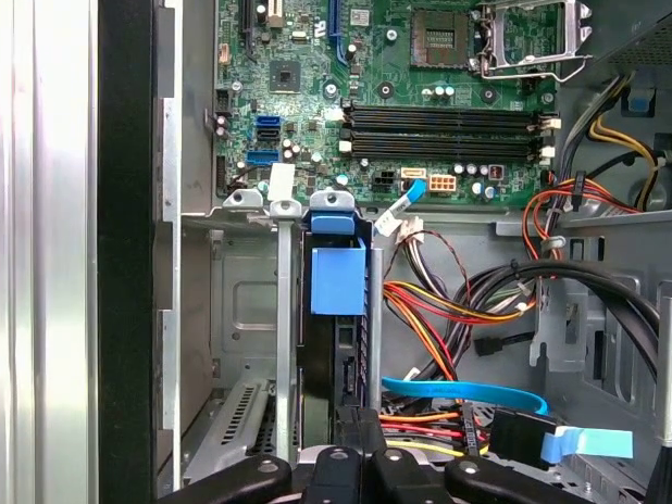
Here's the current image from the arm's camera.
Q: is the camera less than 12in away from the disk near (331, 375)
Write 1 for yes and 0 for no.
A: 1
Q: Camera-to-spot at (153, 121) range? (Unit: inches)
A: The spot at (153, 121) lies at roughly 6.0in from the camera.
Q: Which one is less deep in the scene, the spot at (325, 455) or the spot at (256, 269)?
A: Comparing how far the spot at (325, 455) and the spot at (256, 269) are from the camera, the nearer is the spot at (325, 455).
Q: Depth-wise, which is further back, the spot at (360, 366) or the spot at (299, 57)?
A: Between the spot at (360, 366) and the spot at (299, 57), the greater distance from the camera belongs to the spot at (299, 57).
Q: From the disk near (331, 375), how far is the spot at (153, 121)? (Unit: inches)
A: The distance separating the disk near (331, 375) and the spot at (153, 121) is roughly 4.6in.
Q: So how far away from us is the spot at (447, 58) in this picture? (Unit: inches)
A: The distance between the lens and the spot at (447, 58) is 12.3in.
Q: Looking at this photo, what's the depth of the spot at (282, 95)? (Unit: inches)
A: The camera is separated from the spot at (282, 95) by 12.1in.
